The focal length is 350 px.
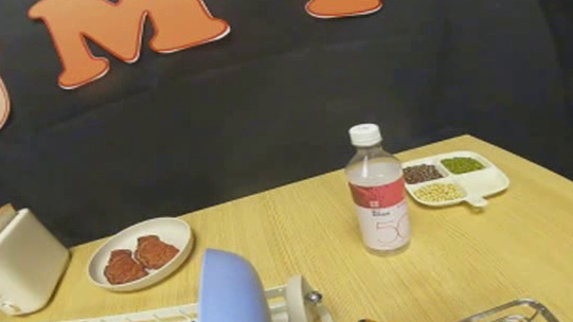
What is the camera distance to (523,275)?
280 mm

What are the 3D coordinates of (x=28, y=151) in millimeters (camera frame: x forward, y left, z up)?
(558, 512, 43)

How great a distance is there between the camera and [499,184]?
0.430 meters

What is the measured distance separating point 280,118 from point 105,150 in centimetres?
33.6

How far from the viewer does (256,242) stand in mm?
475

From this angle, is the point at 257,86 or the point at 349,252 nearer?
the point at 349,252

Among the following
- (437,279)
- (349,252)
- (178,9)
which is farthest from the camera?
(178,9)

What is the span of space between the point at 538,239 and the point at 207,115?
0.552 m

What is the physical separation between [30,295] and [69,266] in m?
0.135

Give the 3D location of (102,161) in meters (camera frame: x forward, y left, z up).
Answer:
(0.599, 0.347, 0.009)

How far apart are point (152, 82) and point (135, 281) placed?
1.244 ft

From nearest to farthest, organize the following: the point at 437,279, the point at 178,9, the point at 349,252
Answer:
the point at 437,279, the point at 349,252, the point at 178,9

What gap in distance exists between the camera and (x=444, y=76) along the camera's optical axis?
64.2 centimetres

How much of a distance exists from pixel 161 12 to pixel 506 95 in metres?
0.734

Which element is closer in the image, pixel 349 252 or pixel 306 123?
pixel 349 252

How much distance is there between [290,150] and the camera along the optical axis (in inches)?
25.74

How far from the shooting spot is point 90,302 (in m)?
0.414

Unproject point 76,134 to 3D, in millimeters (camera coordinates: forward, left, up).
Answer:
(569, 390, 72)

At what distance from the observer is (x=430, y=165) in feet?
1.721

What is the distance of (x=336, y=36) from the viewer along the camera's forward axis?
0.583 metres

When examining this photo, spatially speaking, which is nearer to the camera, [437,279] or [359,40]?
[437,279]

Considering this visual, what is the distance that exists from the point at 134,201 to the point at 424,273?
552 millimetres

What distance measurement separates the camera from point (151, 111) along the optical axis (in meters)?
0.582
